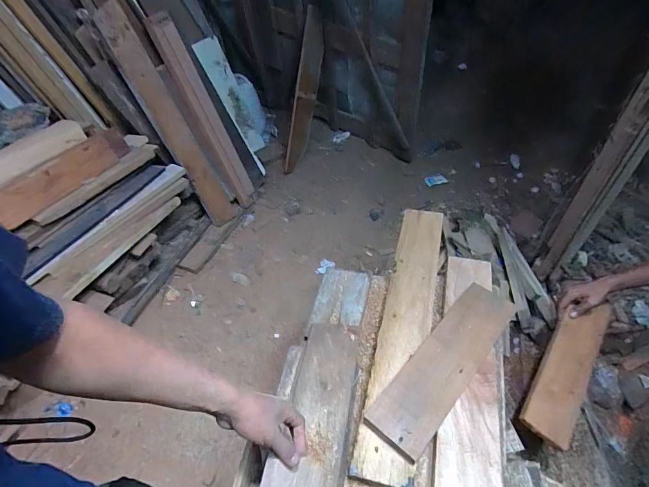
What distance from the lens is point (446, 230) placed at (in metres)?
1.704

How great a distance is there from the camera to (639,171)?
73.74 inches

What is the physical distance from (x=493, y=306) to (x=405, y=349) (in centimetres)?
23.1

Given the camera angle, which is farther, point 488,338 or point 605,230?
point 605,230

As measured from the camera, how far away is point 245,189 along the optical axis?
198.7cm

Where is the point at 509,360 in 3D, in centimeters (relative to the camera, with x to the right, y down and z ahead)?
(60.1, 38.1, 123.0)

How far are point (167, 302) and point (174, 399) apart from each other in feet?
4.226

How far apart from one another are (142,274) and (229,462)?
0.864 metres

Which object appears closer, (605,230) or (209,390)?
(209,390)

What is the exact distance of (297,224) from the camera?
6.431 feet

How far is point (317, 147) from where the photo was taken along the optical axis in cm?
234.9

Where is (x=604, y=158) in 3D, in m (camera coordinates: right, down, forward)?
(0.827, -0.251, 1.115)

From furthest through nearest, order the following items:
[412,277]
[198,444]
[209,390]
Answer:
[198,444]
[412,277]
[209,390]

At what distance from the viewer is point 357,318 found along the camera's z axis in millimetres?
859

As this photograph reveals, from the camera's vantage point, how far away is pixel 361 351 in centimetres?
80.5

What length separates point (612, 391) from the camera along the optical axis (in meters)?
1.252

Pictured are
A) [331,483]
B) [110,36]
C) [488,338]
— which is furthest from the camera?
[110,36]

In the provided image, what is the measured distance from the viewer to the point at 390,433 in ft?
2.113

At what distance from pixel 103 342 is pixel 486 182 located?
2176 millimetres

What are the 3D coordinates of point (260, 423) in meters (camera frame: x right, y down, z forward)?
(-0.085, 0.240, 0.505)

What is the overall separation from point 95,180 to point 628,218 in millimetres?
2462

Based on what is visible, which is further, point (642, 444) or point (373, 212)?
point (373, 212)

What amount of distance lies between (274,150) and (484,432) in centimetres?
202.4
